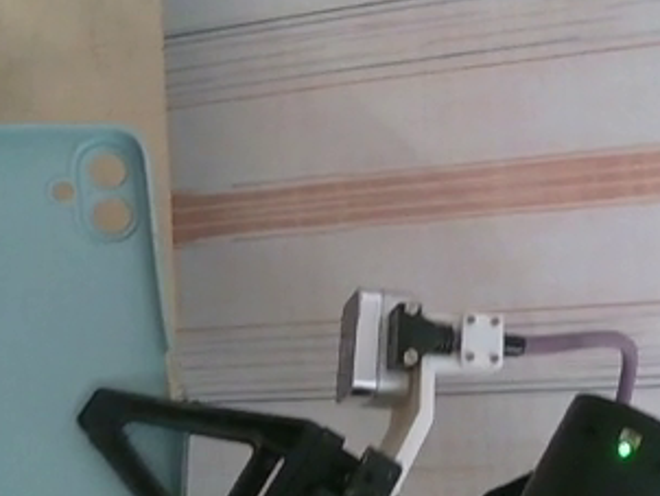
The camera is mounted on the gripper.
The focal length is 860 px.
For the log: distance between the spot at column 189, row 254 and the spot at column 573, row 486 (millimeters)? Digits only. 329
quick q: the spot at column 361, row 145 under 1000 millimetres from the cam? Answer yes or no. Yes.
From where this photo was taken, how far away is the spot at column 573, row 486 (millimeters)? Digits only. 288
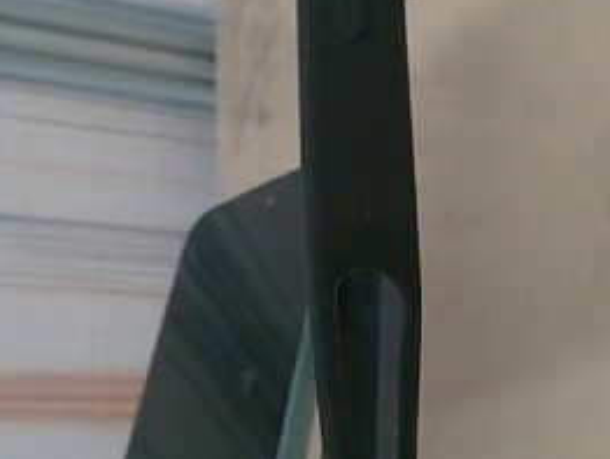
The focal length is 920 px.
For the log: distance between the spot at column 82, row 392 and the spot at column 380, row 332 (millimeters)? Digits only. 561
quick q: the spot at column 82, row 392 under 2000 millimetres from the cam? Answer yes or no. Yes.
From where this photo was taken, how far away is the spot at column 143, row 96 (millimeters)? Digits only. 690
